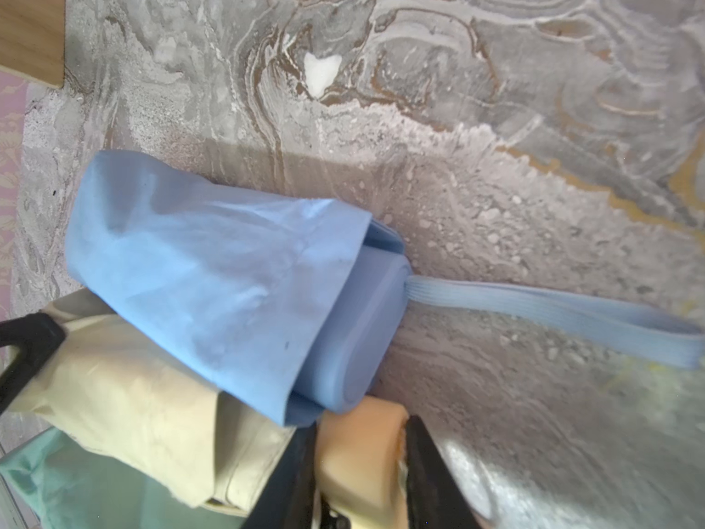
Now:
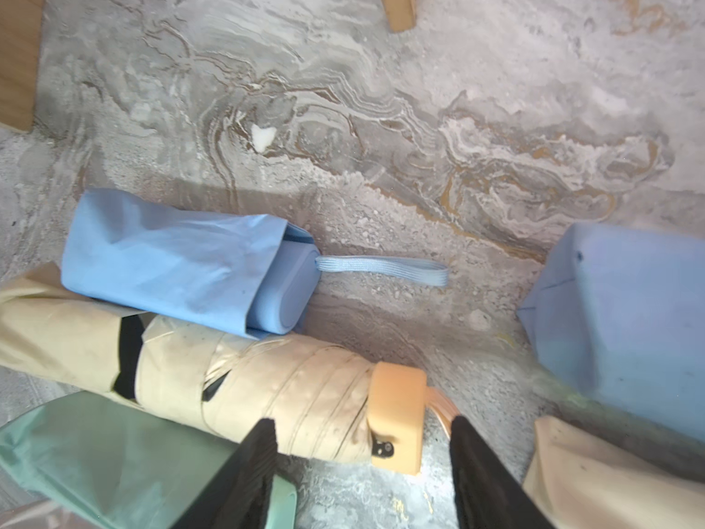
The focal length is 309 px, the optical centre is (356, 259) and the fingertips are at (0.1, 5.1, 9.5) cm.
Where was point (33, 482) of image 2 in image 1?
[45, 526]
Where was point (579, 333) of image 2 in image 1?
out of view
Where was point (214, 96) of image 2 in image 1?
[253, 15]
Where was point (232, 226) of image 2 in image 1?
[277, 215]
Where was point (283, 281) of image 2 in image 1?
[354, 322]
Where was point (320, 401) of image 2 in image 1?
out of view
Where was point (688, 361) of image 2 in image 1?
out of view
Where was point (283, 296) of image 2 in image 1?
[352, 351]
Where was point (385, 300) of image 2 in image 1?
[527, 359]
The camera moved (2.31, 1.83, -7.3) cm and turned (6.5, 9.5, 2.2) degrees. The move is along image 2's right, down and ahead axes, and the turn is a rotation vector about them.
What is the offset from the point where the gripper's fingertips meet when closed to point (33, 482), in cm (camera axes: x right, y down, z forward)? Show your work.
In image 1: (45, 526)
Lens distortion: small
Corrected for the turn = (45, 526) rotated by (-6.5, -9.5, -2.2) degrees = (-124, 691)
Shift in y = 691 − 482 = 209 px
Pixels from centre = 691 − 259 = 432 px
Depth = (focal length × move down − pixels from centre × move ahead) ÷ shift = (309 × 1.83 − 432 × (-7.3)) ÷ 209 = (565.47 − (-3153.6)) ÷ 209 = 3719.07 ÷ 209 = 17.8 cm
Right of the camera ≈ -18.6 cm
Down from the camera ≈ 12.0 cm
From the fingertips = (right, down, depth) − fingertips = (-18.6, 12.0, 17.8) − (0.1, 5.1, 9.5) = (-18.7, 6.9, 8.3) cm
Is that point where the fingertips would close? no
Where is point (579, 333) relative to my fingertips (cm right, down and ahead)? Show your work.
In image 1: out of view, so can't triangulate
Depth ≈ 11.0 cm
Right of the camera = (x − centre x) × depth ÷ focal length = (579 − 356) × 11.0 ÷ 309 = 7.9 cm
Down from the camera = (y − centre y) × depth ÷ focal length = (333 − 259) × 11.0 ÷ 309 = 2.6 cm
From the fingertips = (right, down, depth) − fingertips = (7.9, 2.6, 11.0) − (0.1, 5.1, 9.5) = (7.8, -2.5, 1.5) cm
Is that point where the fingertips would close? no
